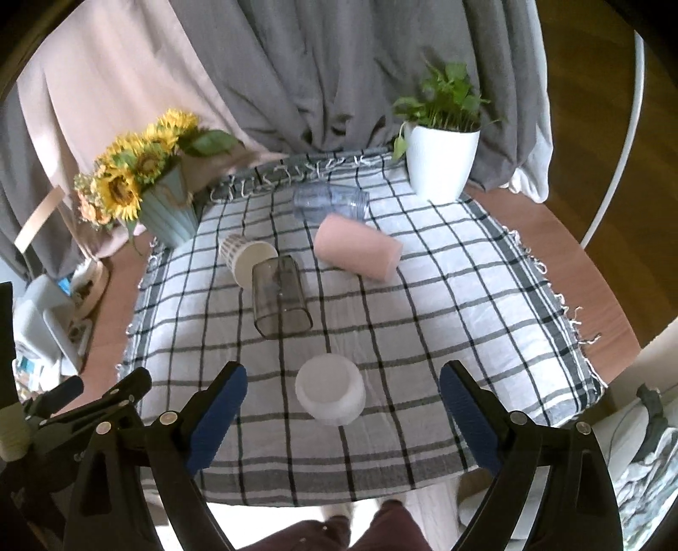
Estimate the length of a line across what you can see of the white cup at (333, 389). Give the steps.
Actual size: about 6.4 cm
Endpoints: (296, 398), (364, 383)
Size in pixels = sqrt((364 - 296)^2 + (398 - 383)^2) = 70 px
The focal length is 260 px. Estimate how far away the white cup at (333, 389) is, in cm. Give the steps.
Distance = focal length * actual size / size in pixels = 260 * 6.4 / 70 = 23.8 cm
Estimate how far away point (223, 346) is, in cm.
33.1
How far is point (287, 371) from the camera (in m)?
0.302
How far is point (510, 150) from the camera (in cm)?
39.0
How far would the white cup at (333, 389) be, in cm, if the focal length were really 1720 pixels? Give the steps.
Distance = focal length * actual size / size in pixels = 1720 * 6.4 / 70 = 157.3 cm
